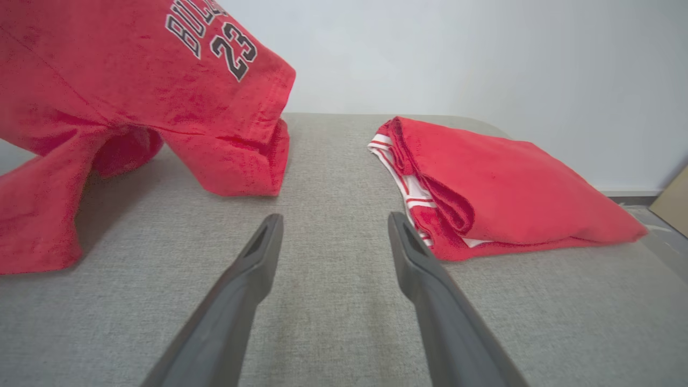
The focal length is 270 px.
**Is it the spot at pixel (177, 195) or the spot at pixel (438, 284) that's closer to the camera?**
spot at pixel (438, 284)

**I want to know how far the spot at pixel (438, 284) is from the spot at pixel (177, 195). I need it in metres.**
0.224

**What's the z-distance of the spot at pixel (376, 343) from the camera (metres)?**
0.149

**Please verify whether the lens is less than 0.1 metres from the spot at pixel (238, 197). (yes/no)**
No.

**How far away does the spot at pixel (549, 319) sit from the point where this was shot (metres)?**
0.166

